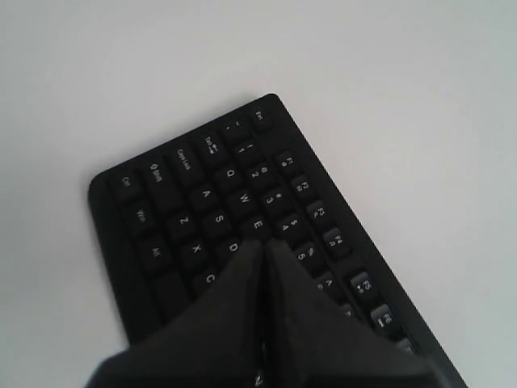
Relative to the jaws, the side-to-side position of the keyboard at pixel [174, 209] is 50 mm left.
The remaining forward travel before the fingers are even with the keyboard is 118 mm.
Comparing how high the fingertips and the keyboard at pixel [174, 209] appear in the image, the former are lower.
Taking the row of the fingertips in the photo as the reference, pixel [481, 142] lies above it.
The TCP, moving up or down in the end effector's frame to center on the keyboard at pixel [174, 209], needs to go 29 mm down.
